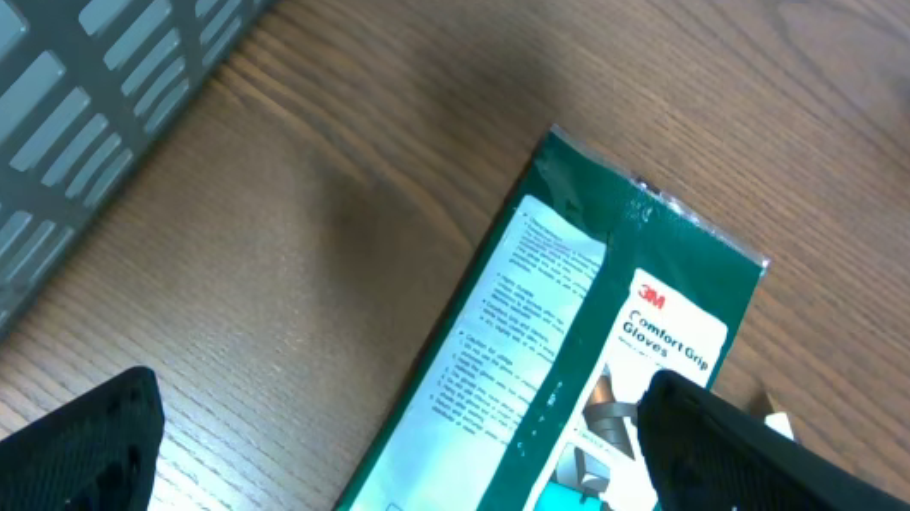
How far must the arm move sideways so the gripper is aligned with the green packet seen at (x=605, y=288)?
Answer:
Right: 106 mm.
The green packet seen at (x=605, y=288): how far in front of the fingers, along the direction the hand points?
Answer:
163 mm.
